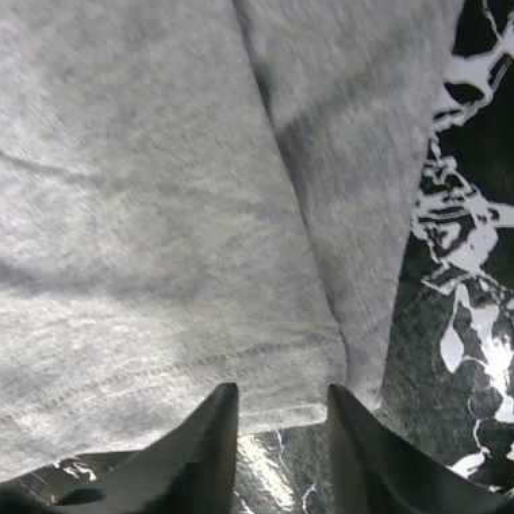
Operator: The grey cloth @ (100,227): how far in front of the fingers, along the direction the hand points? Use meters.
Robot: 0.022 meters.
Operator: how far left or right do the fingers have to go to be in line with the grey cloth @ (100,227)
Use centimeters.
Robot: 4.4 centimeters to the left.
